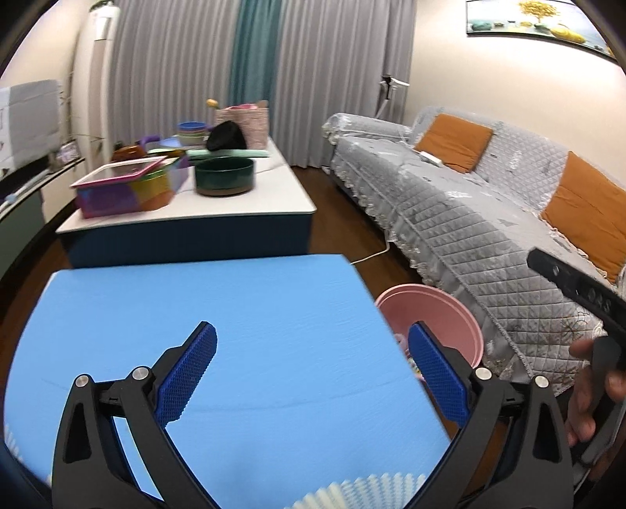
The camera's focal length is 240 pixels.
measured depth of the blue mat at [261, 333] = 32.7 centimetres
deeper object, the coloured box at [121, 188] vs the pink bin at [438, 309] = The pink bin
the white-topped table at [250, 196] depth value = 47.5 centimetres
